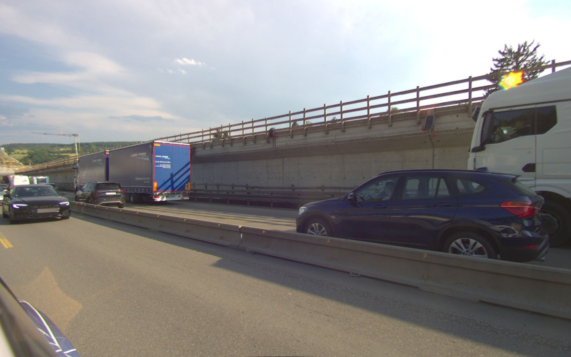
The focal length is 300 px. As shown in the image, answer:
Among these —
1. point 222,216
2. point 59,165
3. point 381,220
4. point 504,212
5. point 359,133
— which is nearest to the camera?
point 504,212

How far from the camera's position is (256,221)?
11.0 m

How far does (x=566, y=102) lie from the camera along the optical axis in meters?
6.10

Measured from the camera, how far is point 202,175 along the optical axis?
92.4ft

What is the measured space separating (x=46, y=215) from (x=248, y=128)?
43.1 ft

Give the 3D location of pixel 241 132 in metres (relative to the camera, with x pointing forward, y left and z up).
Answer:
(22.26, 2.95, 3.31)

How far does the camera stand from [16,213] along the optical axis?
457 inches

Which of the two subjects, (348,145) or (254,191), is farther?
(254,191)

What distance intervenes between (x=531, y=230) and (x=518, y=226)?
0.14 metres

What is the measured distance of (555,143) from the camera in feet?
20.2

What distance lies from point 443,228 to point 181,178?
56.7 feet

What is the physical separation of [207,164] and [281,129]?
34.6 feet

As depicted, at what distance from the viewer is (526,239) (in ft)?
13.1

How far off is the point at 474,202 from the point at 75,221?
1333cm

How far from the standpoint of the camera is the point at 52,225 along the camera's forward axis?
10.6 meters

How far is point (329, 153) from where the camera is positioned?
18.4 m

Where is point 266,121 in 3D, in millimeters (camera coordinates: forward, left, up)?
(20579, 1027, 3775)

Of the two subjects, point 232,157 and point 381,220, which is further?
point 232,157

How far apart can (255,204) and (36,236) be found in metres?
11.4

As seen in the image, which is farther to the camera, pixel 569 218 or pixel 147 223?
pixel 147 223

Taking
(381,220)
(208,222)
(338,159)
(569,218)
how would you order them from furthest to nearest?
(338,159), (208,222), (381,220), (569,218)

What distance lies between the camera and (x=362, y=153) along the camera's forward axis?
17.2m

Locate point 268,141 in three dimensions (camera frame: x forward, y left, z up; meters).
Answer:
(20.74, 0.90, 2.43)
